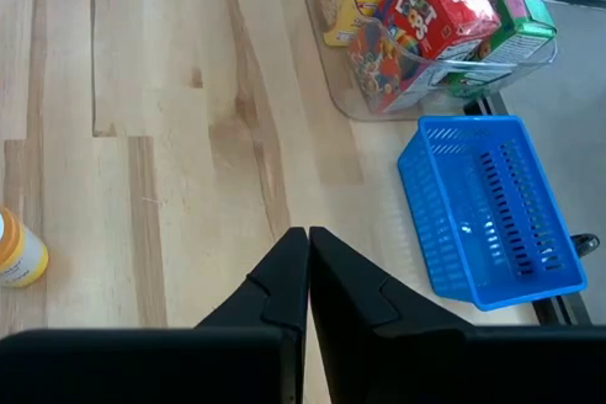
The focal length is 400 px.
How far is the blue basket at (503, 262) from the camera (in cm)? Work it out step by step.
True size ~ 11.7 cm
Edge pixels: (416, 227), (549, 190)
Size in the image = sqrt((549 - 416)**2 + (227 - 190)**2) = 138 px
Distance from the camera = focal length * true size / size in the image = 400 * 11.7 / 138 = 33.9 cm
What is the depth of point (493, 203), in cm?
37.8
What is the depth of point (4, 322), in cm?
24.3
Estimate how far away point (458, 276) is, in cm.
29.9
